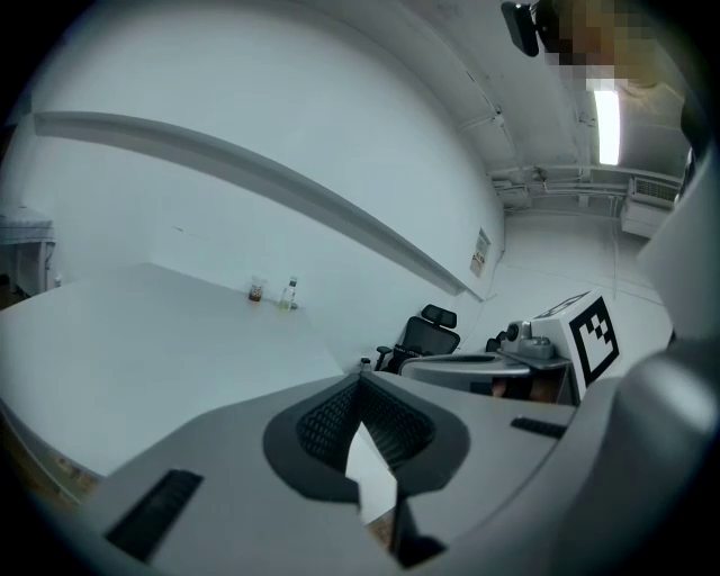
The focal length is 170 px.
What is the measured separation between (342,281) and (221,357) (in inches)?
36.65

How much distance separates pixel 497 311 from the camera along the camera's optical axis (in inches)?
82.48

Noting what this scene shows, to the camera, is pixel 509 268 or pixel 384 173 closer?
pixel 384 173

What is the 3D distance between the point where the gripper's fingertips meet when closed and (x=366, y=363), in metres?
1.53

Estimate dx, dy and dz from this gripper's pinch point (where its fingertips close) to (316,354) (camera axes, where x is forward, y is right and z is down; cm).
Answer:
(48.5, -16.6, 18.8)

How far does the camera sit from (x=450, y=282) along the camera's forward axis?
1.90 meters

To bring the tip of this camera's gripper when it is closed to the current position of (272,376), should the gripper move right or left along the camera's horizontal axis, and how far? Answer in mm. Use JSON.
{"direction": "left", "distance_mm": 234}

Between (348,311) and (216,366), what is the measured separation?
1019 mm

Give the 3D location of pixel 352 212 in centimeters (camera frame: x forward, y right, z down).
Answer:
(110.1, -4.7, -52.8)

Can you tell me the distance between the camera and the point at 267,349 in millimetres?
494

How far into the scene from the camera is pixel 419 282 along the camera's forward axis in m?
1.63

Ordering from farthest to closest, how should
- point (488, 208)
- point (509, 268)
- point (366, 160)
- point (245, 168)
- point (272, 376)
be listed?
point (509, 268)
point (488, 208)
point (366, 160)
point (245, 168)
point (272, 376)

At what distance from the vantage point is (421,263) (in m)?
1.58

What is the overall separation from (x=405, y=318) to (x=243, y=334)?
1.43 meters

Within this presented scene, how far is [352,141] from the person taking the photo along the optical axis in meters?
0.87

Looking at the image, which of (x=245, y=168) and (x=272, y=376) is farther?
(x=245, y=168)

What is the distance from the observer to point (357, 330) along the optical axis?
4.560 ft

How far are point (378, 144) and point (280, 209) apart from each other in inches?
31.30

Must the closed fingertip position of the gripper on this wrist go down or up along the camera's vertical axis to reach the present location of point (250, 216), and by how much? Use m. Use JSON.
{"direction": "up", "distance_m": 0.475}

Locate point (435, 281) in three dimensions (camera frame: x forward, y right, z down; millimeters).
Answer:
(1758, 828, -82)

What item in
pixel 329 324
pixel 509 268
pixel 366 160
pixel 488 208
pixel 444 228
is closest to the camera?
pixel 366 160

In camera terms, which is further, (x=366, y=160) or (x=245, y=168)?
(x=366, y=160)

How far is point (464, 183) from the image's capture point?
1.49 metres

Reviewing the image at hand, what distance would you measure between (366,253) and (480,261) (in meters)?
1.75

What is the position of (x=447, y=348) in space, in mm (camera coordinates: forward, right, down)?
(1449, 819, 552)

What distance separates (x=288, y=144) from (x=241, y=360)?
3.375 ft

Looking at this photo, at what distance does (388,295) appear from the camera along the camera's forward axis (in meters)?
1.47
